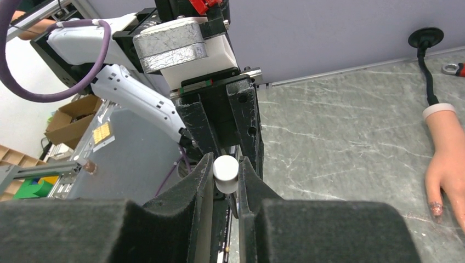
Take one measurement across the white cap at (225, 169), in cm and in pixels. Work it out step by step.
Actual size ≈ 2.4 cm
Edges: (225, 155), (225, 194)
Size in the image = 194 − 155 = 39 px
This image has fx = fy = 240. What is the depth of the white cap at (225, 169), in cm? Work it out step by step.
Depth = focal length × actual size ÷ size in the image = 240 × 2.4 ÷ 39 = 14.8 cm
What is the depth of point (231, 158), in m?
0.139
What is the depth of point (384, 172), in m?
0.445
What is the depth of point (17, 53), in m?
2.141
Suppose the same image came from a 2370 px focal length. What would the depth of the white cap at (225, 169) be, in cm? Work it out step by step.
Depth = focal length × actual size ÷ size in the image = 2370 × 2.4 ÷ 39 = 145.8 cm
